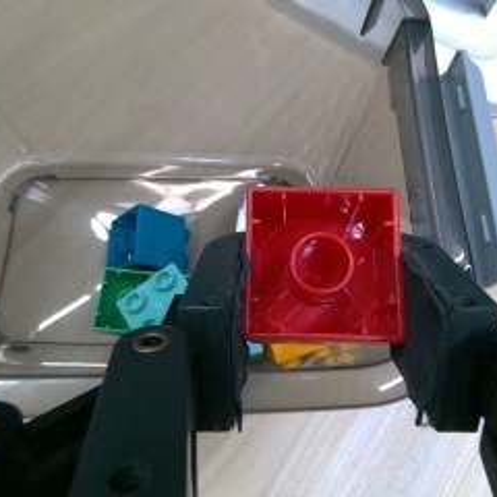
Prompt: If a lamp at the camera lit two equally pale objects, which would get more light, the blue block @ (150,232) or the red block @ (324,239)?
Response: the red block

Prompt: Once the photo is flipped top to bottom, which side of the frame holds the blue block @ (150,232), left or right?
Response: left

Prompt: The blue block @ (150,232) would end up on which side, right or left, if the picture were turned through 180°?
Response: right

Prompt: Which would a lidar pulse from the camera bounce back from later: the red block @ (324,239) or the blue block @ (150,232)?
Response: the blue block

